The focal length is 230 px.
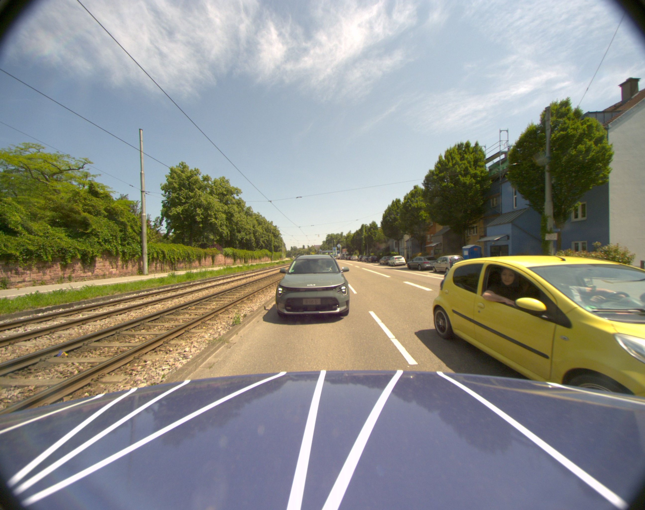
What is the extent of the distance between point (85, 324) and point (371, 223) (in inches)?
2535

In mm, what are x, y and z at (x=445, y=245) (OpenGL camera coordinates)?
(16032, 1574, -29825)

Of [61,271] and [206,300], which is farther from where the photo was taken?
[61,271]

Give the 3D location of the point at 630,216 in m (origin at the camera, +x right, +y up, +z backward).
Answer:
(19.27, 2.58, -14.24)

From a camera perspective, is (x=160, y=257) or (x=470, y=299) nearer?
(x=470, y=299)

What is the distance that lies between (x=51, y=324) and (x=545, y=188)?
24542 mm

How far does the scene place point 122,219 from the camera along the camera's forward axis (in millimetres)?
16334

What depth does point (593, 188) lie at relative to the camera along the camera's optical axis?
43.4ft

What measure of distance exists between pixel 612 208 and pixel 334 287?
20371 mm

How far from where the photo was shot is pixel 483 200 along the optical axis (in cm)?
2369

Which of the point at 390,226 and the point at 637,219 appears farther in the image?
the point at 390,226

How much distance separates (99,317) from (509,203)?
2848cm

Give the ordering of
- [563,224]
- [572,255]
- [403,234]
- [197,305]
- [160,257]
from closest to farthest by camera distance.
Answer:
[197,305], [572,255], [563,224], [160,257], [403,234]

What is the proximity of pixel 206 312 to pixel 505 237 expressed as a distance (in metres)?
23.1

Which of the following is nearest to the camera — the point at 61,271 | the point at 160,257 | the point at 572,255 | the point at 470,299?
the point at 470,299

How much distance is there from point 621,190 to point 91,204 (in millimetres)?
33945

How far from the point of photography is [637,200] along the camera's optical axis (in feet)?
46.7

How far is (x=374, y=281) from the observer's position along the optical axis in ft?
45.1

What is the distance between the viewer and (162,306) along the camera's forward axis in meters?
8.39

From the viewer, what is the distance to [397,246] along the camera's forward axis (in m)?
55.9

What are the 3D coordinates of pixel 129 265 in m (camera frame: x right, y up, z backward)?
(-14.77, -0.61, -17.22)

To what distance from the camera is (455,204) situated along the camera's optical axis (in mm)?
23429

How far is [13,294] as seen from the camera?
9.69 meters
